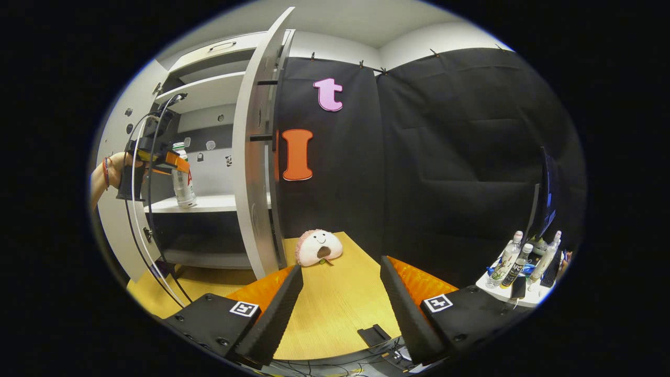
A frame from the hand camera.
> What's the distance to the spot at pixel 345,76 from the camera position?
91.3 cm.
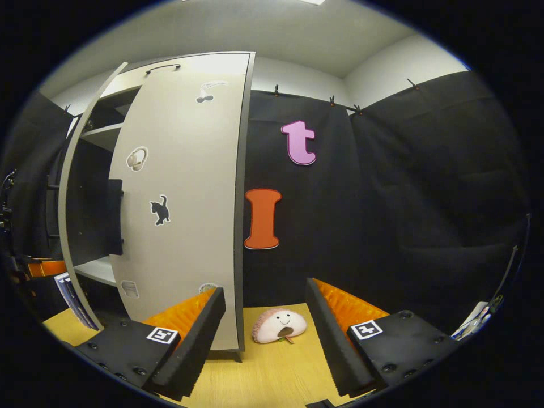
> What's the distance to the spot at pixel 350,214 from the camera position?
93.6 cm.
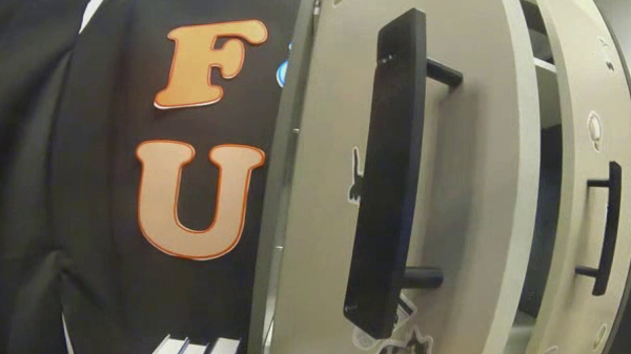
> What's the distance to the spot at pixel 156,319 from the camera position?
72.6 cm.
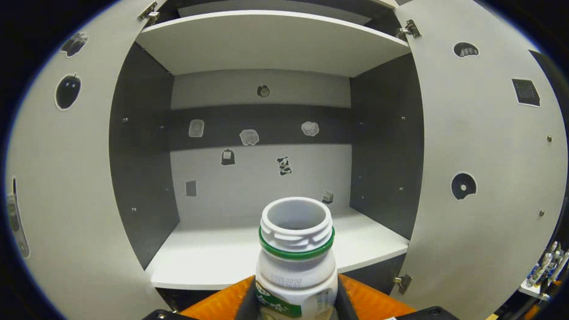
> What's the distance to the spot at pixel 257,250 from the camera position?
31.9 cm.
